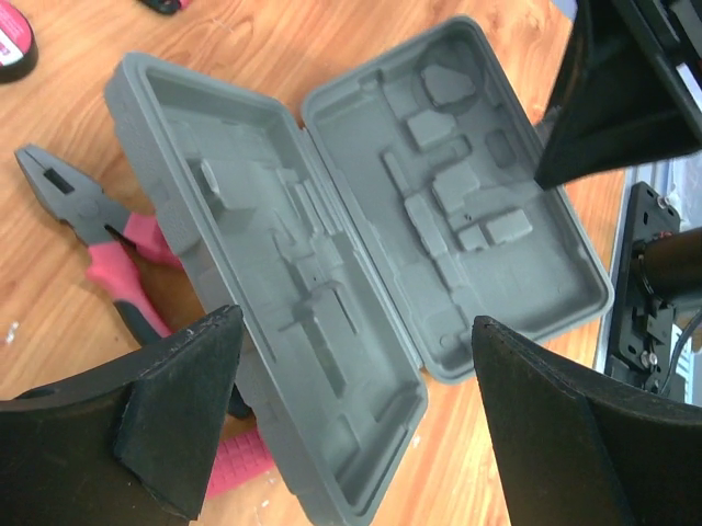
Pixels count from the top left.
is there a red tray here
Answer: No
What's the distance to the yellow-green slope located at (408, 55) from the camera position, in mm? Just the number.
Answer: Not in frame
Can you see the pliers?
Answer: Yes
